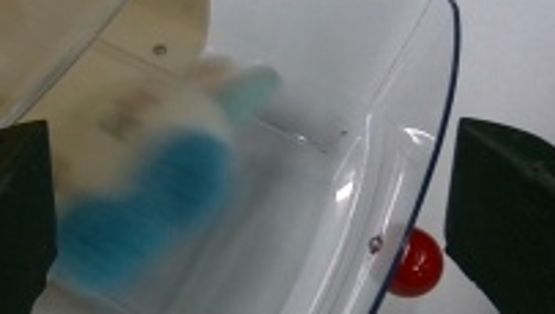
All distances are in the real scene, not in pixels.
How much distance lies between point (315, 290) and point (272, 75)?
80 millimetres

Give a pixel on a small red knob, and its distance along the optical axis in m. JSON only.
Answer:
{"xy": [416, 263], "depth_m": 0.148}

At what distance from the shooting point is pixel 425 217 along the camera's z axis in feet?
0.721

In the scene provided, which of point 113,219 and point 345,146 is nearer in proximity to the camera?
point 113,219

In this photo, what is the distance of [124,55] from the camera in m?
0.213

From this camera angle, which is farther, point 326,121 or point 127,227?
point 326,121

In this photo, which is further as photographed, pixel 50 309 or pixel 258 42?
pixel 258 42

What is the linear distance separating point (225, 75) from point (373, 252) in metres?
0.084

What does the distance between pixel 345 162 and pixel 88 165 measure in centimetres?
9.5

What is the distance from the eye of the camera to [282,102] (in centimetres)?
23.0

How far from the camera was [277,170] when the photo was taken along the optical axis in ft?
0.738

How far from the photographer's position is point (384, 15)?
0.686 ft

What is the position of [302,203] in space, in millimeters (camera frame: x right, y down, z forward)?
(8, 17, 220)

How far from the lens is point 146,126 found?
216 millimetres

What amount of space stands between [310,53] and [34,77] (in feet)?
0.480

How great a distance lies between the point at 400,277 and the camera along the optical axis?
0.492ft

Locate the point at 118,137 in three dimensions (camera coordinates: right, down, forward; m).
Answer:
(-0.058, -0.007, 0.211)

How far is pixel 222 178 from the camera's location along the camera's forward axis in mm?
218

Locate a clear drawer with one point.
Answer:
[389,116]
